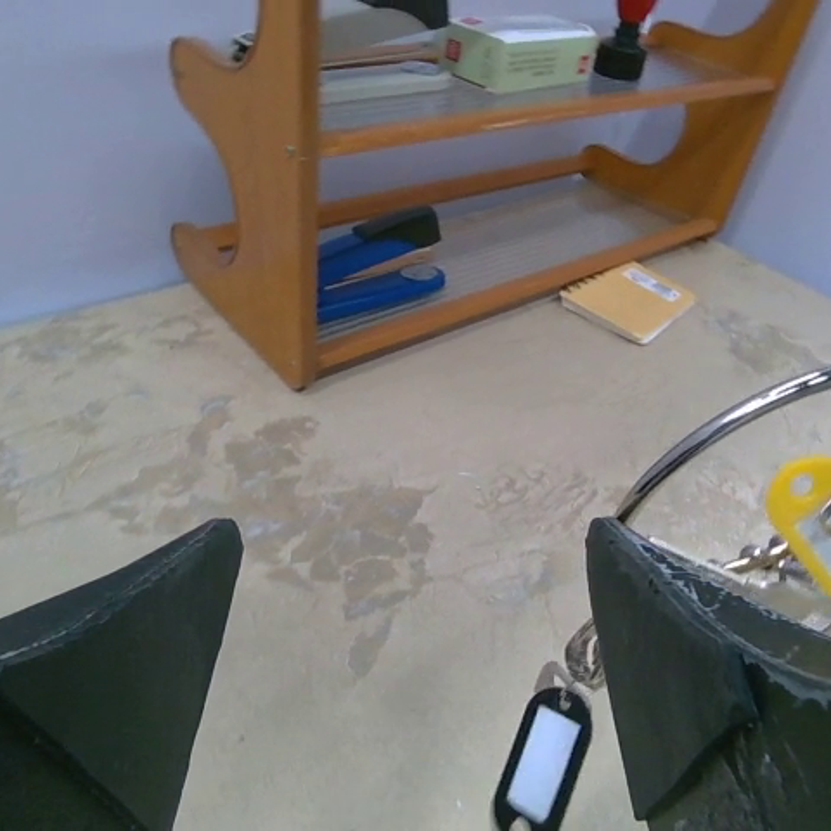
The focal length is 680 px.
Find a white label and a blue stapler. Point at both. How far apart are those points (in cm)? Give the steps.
White label: pixel (553, 736), depth: about 20.5 cm
Blue stapler: pixel (354, 281), depth: about 49.3 cm
Offset in the image plane: about 22.3 cm
Depth offset = 49.3 - 20.5 = 28.8 cm
Total distance = sqrt(offset in the image plane^2 + depth offset^2) = sqrt(22.3^2 + 28.8^2) = 36.4 cm
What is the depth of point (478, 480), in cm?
39.8
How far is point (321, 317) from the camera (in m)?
0.476
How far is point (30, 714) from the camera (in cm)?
7.1
